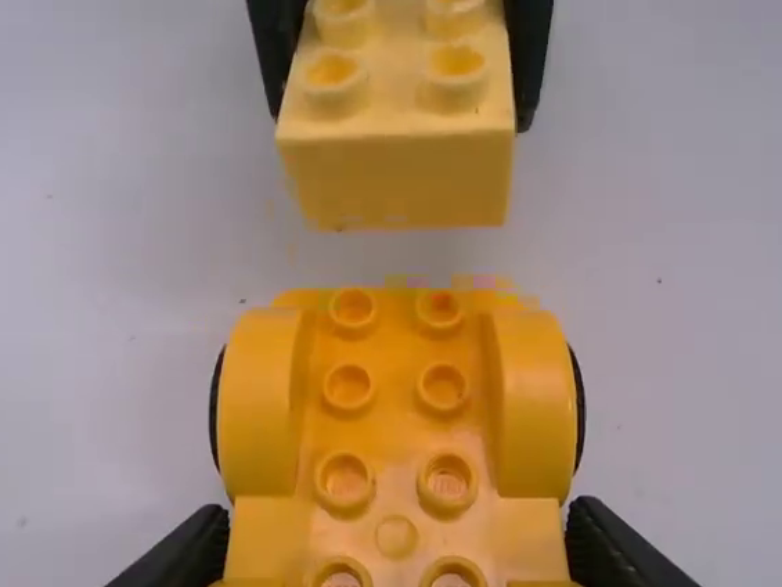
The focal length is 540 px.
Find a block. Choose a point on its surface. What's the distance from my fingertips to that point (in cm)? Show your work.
Where the fingertips would meet: pixel (399, 533), depth ≈ 9.5 cm
Block: pixel (399, 165), depth ≈ 7.6 cm
Forward = object depth - fingertip depth = 7.6 - 9.5 = -1.9 cm
Right of the fingertips ≈ 0.0 cm
Down from the fingertips ≈ -5.9 cm
Total distance = √(forward² + right² + down²) = √((-1.9)² + 0.0² + (-5.9)²) = 6.2 cm
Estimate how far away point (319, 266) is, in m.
0.137
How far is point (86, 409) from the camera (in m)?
0.117
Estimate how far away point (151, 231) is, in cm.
14.4
